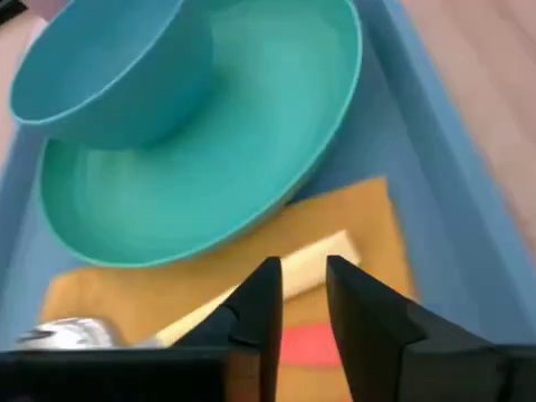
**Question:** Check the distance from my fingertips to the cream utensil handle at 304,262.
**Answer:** about 72 millimetres

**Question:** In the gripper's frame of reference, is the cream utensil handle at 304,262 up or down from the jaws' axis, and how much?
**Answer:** down: 33 millimetres

